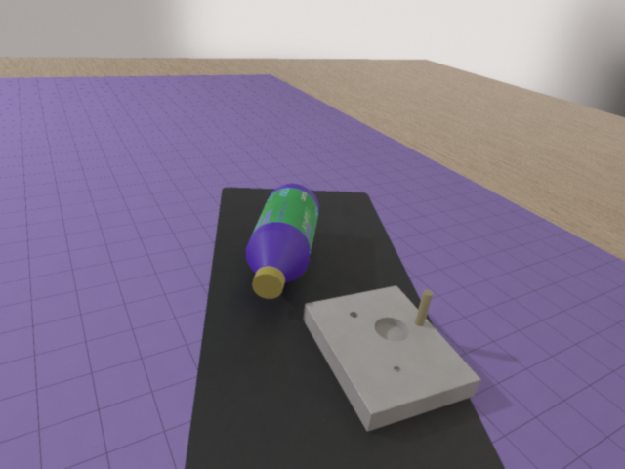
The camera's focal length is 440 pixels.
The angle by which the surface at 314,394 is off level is 0 deg.
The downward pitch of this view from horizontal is 31 deg.
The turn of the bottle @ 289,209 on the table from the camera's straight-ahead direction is 3 deg.
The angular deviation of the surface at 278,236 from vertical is 58 deg.
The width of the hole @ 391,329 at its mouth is 33 mm.
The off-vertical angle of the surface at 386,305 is 90 deg.
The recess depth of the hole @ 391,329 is 9 mm.
